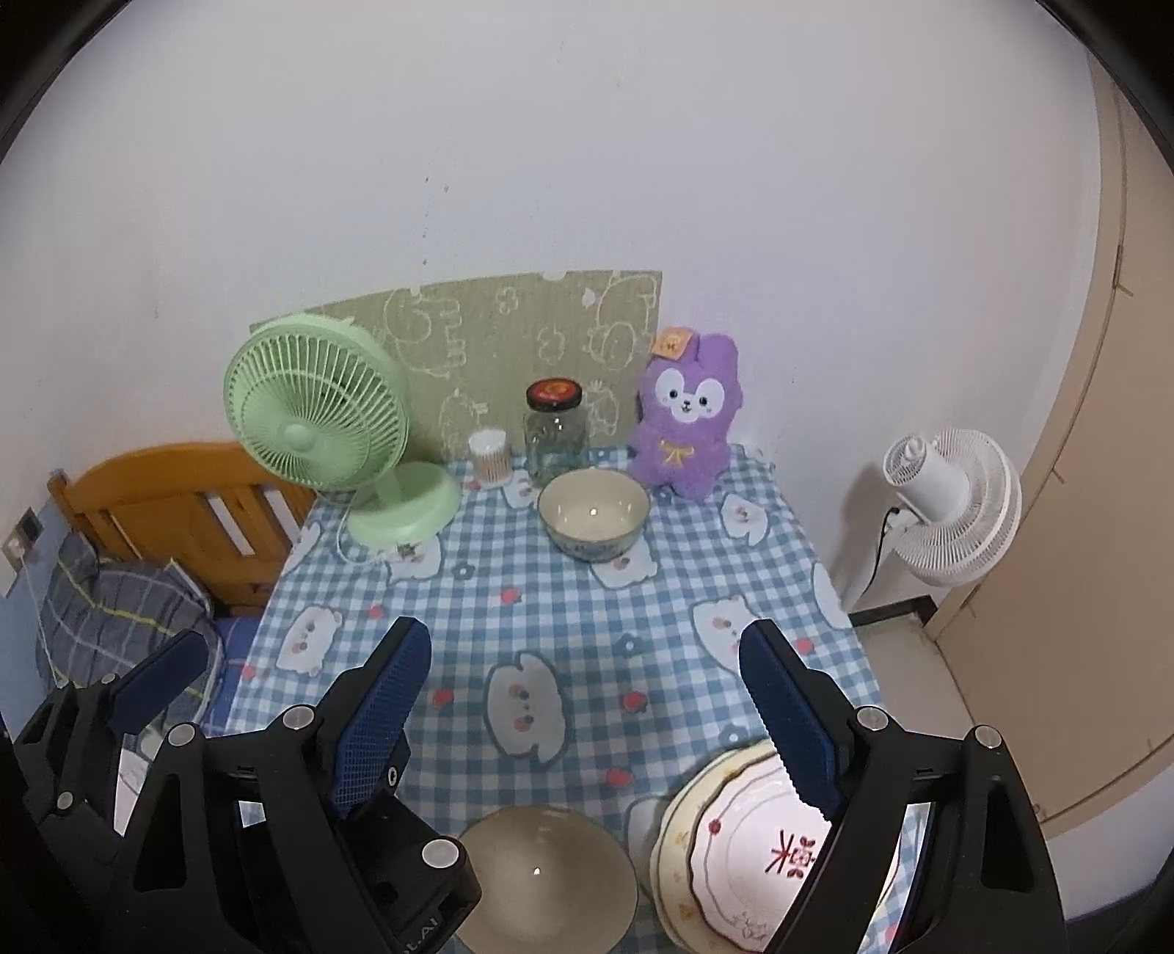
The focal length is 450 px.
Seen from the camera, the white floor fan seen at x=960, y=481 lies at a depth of 55 centimetres.
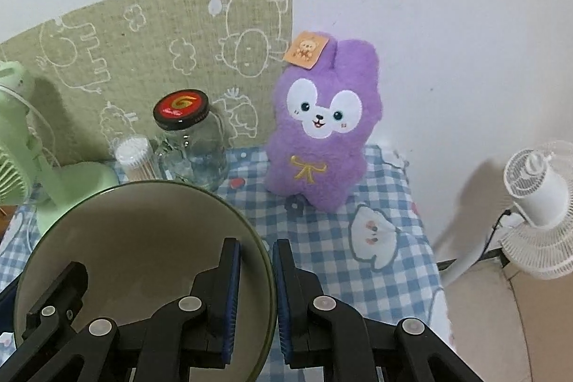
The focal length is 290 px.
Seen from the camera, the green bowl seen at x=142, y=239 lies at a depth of 16 centimetres.
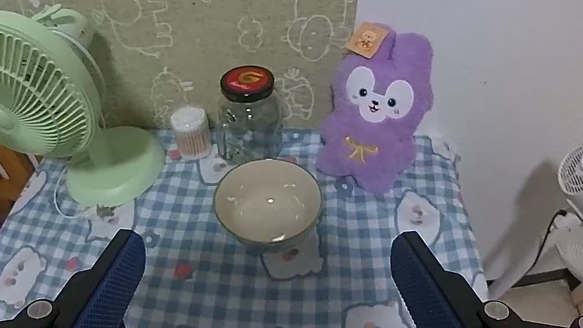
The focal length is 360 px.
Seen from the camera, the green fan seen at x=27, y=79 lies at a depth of 30 centimetres.
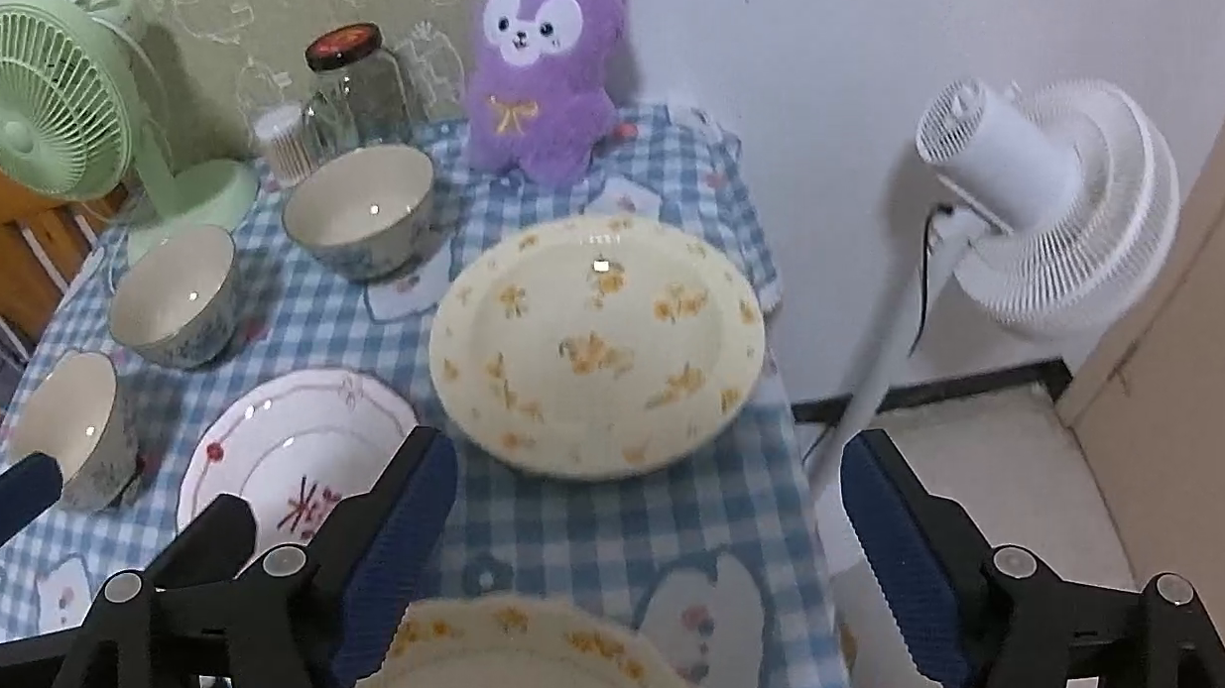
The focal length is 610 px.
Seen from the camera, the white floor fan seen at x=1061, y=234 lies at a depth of 48 centimetres.
